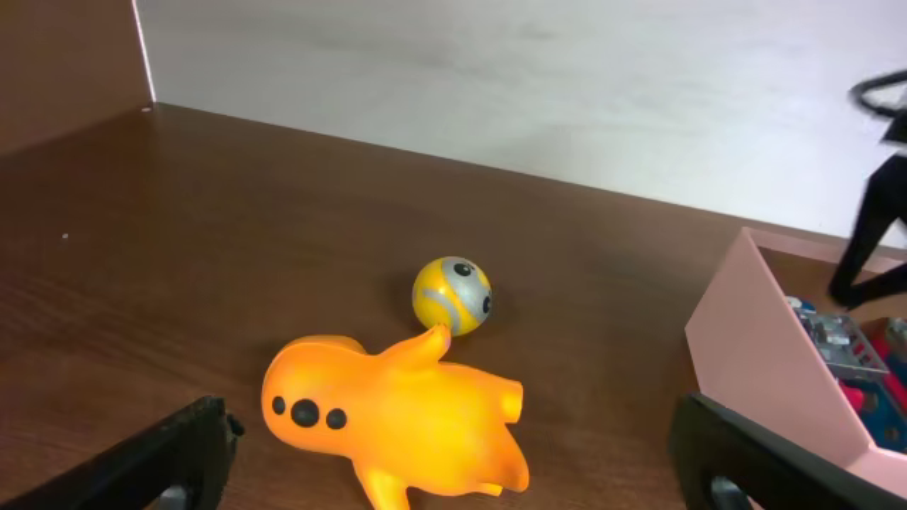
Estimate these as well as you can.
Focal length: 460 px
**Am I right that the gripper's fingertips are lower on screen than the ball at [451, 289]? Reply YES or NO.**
YES.

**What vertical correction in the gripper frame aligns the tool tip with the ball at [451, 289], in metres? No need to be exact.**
0.08m down.

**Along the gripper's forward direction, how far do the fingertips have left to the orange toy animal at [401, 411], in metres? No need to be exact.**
0.09m.

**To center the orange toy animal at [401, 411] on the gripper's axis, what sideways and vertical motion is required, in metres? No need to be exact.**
0.02m left and 0.09m down.

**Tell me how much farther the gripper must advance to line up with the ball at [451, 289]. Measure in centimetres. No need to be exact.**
19cm.

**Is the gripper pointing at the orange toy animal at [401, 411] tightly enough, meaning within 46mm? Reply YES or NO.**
NO.

